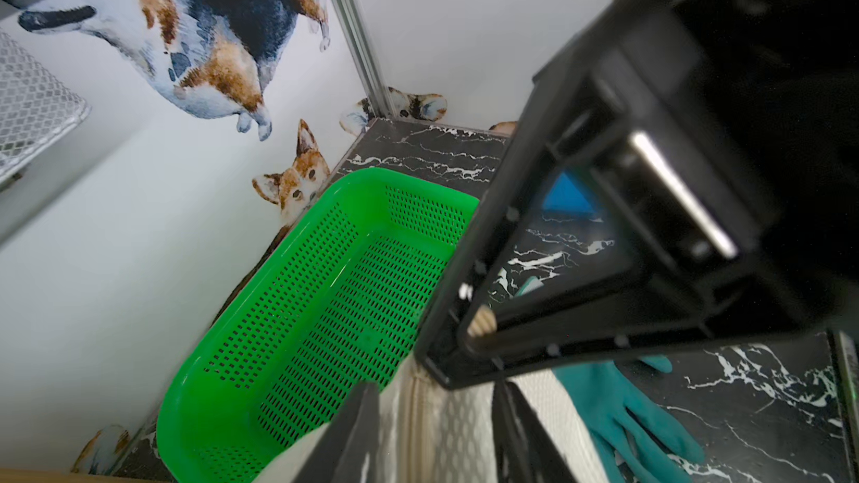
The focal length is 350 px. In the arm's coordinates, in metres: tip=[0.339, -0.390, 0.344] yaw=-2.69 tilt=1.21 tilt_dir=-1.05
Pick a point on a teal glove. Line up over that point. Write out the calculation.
Teal glove: pixel (612, 405)
Going straight down, the gripper lands at: (438, 402)
Offset right in the picture ≈ 0.123 m
Offset up in the picture ≈ 0.068 m
Picture right, in the arm's axes = (cos(yaw), sin(yaw)) = (cos(-2.69), sin(-2.69)) = (-0.900, -0.436)
Picture up, in the arm's axes = (-sin(yaw), cos(yaw)) = (0.436, -0.900)
Move = offset right * picture right + offset up * picture up = 0.123 * (-0.900, -0.436) + 0.068 * (0.436, -0.900) = (-0.081, -0.115) m
Goal = tip + move = (0.339, -0.390) + (-0.081, -0.115) = (0.258, -0.505) m
Length of the move = sqrt((-0.081)^2 + (-0.115)^2) = 0.141 m
Lined up before moving (within 0.02 m)? 0.141 >= 0.02, so no
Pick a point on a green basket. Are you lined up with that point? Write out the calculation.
Green basket: pixel (318, 329)
Going straight down, the gripper lands at: (438, 402)
Offset right in the picture ≈ -0.227 m
Offset up in the picture ≈ 0.173 m
Picture right, in the arm's axes = (cos(yaw), sin(yaw)) = (cos(-2.69), sin(-2.69)) = (-0.900, -0.436)
Picture up, in the arm's axes = (-sin(yaw), cos(yaw)) = (0.436, -0.900)
Move = offset right * picture right + offset up * picture up = -0.227 * (-0.900, -0.436) + 0.173 * (0.436, -0.900) = (0.280, -0.057) m
Goal = tip + move = (0.339, -0.390) + (0.280, -0.057) = (0.619, -0.447) m
Length of the move = sqrt(0.280^2 + (-0.057)^2) = 0.286 m
Lined up (within 0.02 m)? 0.286 >= 0.02, so no
